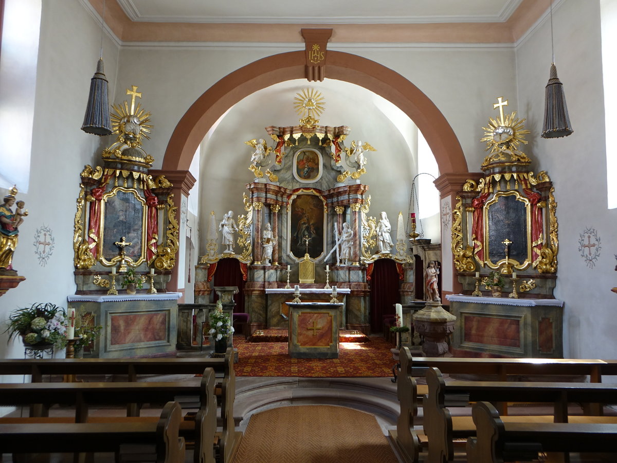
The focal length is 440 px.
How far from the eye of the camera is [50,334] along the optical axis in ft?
16.9

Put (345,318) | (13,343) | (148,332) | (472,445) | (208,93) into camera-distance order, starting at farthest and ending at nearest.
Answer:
(345,318), (208,93), (148,332), (13,343), (472,445)

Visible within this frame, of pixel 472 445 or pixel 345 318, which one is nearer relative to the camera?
pixel 472 445

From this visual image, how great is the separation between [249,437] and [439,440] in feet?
7.83

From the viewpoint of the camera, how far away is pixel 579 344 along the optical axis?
645 cm

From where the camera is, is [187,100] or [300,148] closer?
[187,100]

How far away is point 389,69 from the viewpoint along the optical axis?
8648 mm

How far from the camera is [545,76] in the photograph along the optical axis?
7.46 metres

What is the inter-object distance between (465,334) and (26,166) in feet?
23.0

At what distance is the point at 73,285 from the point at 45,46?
11.4 ft

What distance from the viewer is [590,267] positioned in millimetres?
6250

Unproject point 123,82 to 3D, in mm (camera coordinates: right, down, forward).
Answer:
(-3541, -2854, 8453)

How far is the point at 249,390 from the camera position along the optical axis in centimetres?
642

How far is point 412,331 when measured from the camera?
8.44 meters

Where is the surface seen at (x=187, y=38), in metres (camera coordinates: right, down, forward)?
(-2.34, -3.74, 8.56)

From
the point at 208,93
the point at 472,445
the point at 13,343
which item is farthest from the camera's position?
the point at 208,93

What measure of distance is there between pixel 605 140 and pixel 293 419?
18.2 ft

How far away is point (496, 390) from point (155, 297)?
18.5 ft

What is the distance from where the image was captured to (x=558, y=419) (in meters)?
3.32

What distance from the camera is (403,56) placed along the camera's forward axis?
868cm

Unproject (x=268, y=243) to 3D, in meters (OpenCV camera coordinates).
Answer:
(-1.20, 0.36, 13.29)

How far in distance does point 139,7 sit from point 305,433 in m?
7.66

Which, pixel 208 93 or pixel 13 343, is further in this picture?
pixel 208 93
